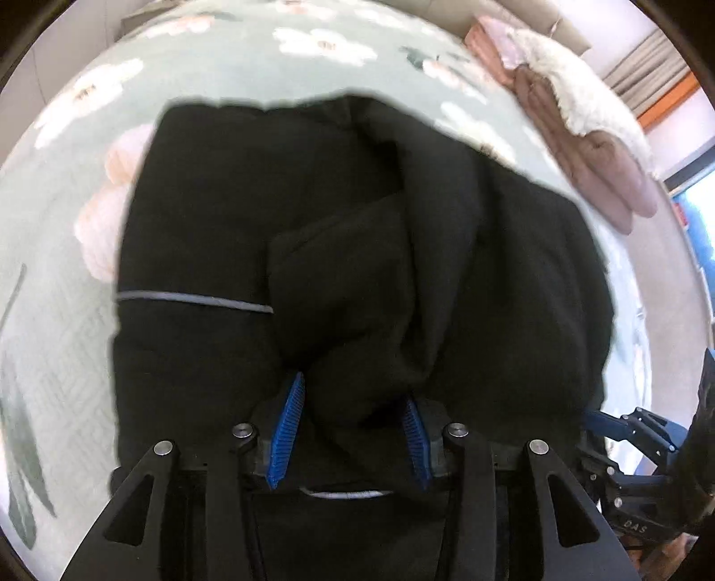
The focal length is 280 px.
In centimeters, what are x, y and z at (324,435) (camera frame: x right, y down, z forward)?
(-1.2, 6.1, 11.9)

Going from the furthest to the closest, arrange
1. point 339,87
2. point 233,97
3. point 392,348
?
point 339,87 → point 233,97 → point 392,348

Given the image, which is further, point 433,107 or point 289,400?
point 433,107

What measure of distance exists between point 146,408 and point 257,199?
12.6cm

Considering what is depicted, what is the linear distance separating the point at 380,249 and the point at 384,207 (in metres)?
0.022

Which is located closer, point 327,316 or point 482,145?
point 327,316

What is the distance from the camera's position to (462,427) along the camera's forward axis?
74 mm

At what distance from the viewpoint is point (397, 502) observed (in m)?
0.116

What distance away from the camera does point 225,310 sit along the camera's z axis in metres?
0.127

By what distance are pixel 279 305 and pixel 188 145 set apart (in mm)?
132

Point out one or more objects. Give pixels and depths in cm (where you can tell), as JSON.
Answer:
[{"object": "white fluffy cover", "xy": [577, 90]}, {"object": "large black garment", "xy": [358, 268], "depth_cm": 11.0}, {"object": "green floral bed sheet", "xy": [67, 268]}, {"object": "pink quilted blanket", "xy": [595, 152]}]

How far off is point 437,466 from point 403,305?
6.0 cm

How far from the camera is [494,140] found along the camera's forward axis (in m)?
0.380

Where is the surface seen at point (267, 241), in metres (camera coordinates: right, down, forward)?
(-0.044, -0.033, 0.141)

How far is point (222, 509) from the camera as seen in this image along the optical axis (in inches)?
1.74

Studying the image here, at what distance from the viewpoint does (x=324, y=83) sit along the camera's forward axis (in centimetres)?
26.4

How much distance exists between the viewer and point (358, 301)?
111 millimetres

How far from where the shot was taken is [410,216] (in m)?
0.112
